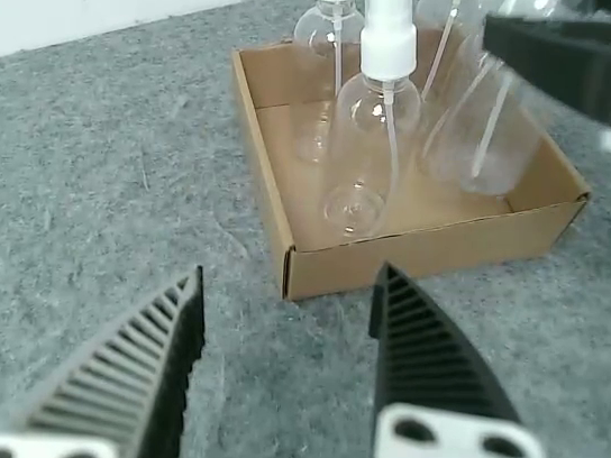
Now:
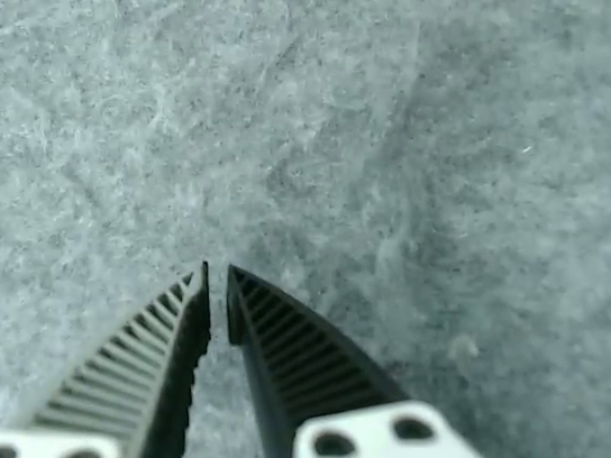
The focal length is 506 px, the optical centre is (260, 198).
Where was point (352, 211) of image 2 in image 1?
out of view
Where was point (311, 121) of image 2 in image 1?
hidden
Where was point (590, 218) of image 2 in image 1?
out of view
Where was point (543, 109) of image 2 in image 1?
[309, 415]
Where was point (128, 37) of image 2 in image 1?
[3, 390]
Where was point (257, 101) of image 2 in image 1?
hidden
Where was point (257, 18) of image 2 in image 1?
hidden
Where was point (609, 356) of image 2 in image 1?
out of view
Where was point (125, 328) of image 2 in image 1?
on the gripper
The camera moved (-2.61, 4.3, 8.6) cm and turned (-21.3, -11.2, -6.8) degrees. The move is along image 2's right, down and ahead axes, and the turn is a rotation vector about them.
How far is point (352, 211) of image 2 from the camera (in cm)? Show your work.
In image 1: out of view, so can't triangulate
Estimated depth ≈ 16.1 cm
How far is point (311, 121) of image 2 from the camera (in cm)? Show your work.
In image 1: hidden, so can't triangulate
Estimated depth ≈ 17.2 cm
